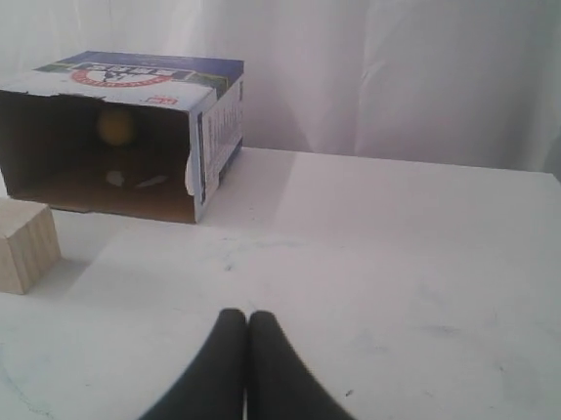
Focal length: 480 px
How far left/right must the TCP travel to sit in line with the cube at (4, 243)? Roughly is fine. -> 20 centimetres left
Along the gripper's forward direction, how far do the fingertips have left to the cube at (4, 243)? Roughly is fine. -> ~27 centimetres
